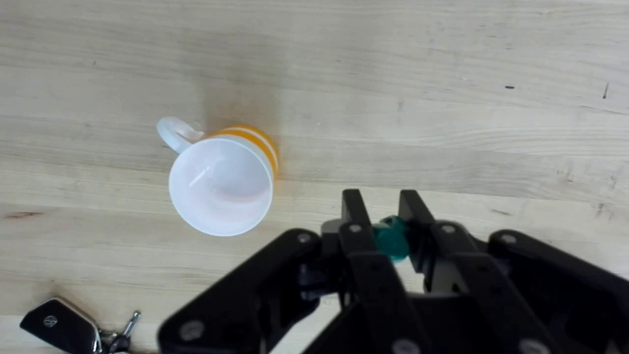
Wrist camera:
range to pixel (586, 18) ... 0.302 m.
closer one (pixel (215, 285), pixel (525, 158)) ... Pixel (215, 285).
dist pixel (586, 18) to pixel (352, 307) ... 0.344 m.
pixel (157, 73) observed depth ... 0.312 m.
pixel (606, 125) depth from viewpoint ... 0.328 m.
